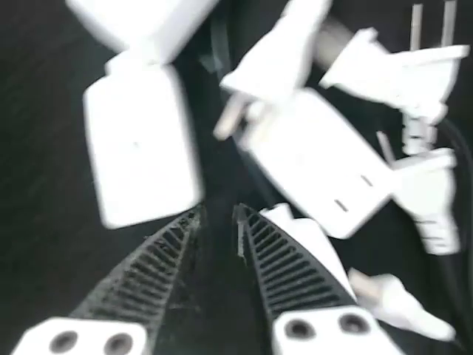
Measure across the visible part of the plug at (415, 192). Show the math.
Real size ~ 2.1 cm
Endpoints: (393, 198), (454, 183)
Size in the image = sqrt((454 - 393)**2 + (198 - 183)**2) = 63 px
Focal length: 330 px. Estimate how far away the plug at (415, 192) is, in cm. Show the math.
Distance = focal length * real size / size in the image = 330 * 2.1 / 63 = 11.0 cm
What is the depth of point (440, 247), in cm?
13.4
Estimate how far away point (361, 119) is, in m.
0.131
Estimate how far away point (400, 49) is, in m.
0.127
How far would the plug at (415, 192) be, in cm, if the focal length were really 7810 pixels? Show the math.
Distance = focal length * real size / size in the image = 7810 * 2.1 / 63 = 260.3 cm
